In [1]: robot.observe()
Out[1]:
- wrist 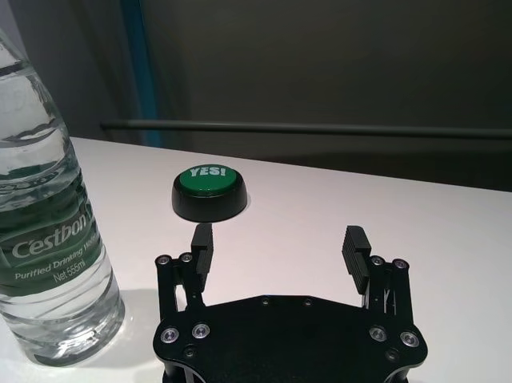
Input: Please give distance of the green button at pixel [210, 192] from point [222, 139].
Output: 65.2 centimeters
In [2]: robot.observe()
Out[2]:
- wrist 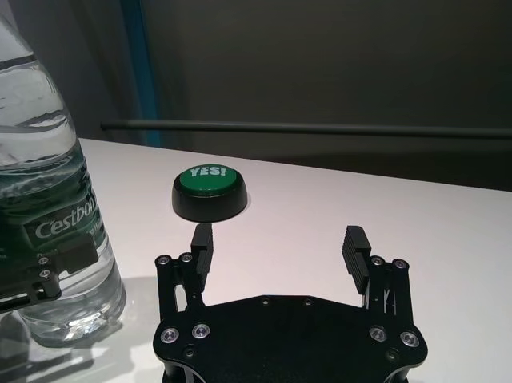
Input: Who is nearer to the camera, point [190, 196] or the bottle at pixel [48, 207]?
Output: the bottle at pixel [48, 207]
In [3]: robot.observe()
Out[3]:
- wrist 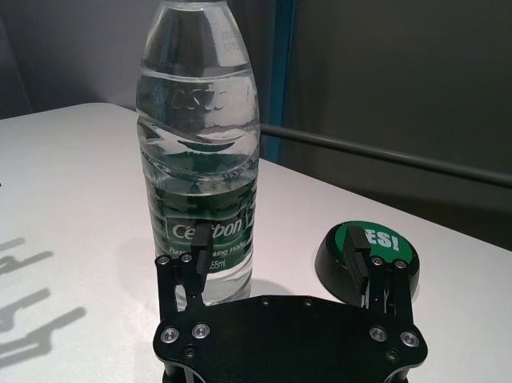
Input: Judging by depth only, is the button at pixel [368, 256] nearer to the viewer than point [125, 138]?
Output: yes
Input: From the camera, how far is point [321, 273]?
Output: 27.2 centimeters
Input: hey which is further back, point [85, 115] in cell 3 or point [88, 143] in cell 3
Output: point [85, 115] in cell 3
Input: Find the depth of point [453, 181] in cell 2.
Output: 89.6 centimeters
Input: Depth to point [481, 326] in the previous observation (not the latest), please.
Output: 23.5 centimeters
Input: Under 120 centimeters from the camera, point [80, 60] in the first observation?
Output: yes
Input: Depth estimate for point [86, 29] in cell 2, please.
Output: 71.6 centimeters
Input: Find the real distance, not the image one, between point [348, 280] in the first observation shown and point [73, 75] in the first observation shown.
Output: 71.7 centimeters
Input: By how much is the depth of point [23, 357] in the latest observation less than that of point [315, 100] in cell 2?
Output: 64.8 centimeters
